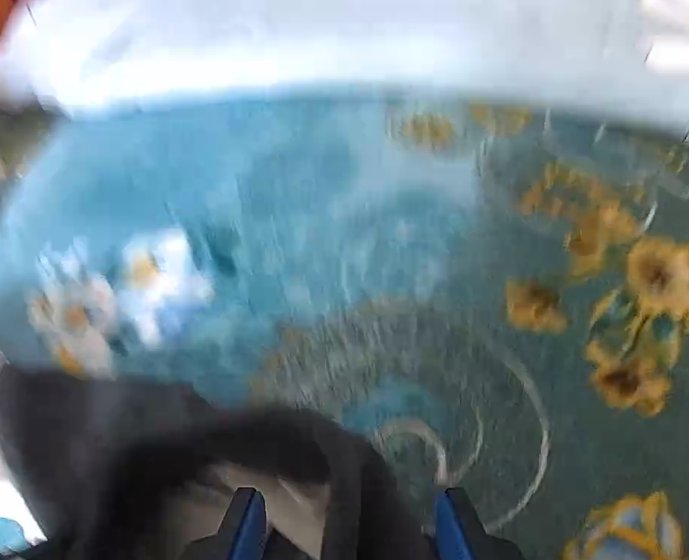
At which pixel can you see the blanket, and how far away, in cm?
(648, 332), 19 centimeters

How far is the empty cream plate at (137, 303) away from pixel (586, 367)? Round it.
Not in view.

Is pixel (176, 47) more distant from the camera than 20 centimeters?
Yes.

